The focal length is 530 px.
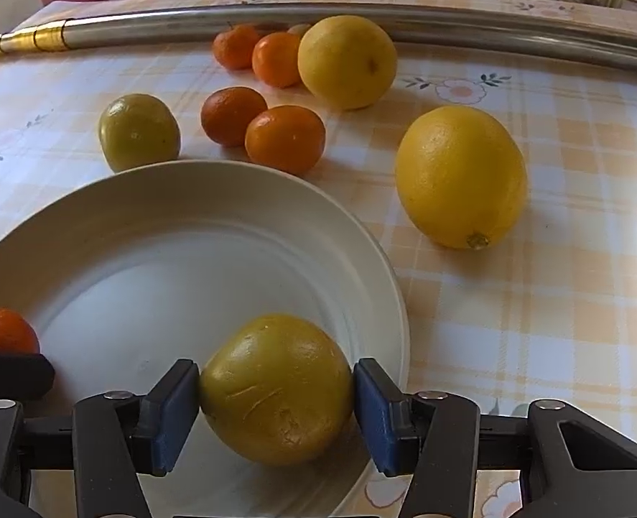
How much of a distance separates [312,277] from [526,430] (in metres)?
0.135

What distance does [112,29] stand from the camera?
1.333ft

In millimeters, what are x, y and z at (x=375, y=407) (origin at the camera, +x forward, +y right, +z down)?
(112, 12, 32)

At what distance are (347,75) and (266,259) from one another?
114 mm

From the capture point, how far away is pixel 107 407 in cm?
9.0

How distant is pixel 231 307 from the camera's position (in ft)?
0.699

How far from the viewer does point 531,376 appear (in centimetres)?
18.1

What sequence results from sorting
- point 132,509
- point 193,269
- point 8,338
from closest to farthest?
1. point 132,509
2. point 8,338
3. point 193,269

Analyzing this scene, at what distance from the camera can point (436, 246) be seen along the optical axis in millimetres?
228

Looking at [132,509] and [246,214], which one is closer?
[132,509]

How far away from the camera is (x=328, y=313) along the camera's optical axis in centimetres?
20.4

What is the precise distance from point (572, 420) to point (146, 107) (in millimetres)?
243

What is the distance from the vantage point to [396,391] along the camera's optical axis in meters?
0.113

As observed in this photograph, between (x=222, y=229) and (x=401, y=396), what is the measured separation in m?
0.149

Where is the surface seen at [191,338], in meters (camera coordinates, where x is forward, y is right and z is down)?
(0.206, -0.050, 0.031)

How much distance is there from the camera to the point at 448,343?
0.196 meters

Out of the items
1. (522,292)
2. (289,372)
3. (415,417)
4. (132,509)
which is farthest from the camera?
(522,292)

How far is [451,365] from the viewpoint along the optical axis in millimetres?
189

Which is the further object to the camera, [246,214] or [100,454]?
[246,214]

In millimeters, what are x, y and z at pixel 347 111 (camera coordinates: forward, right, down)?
(305, 18, -86)

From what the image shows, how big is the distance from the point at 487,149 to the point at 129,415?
6.19 inches

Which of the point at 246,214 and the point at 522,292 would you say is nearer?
the point at 522,292

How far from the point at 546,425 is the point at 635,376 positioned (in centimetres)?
12.2
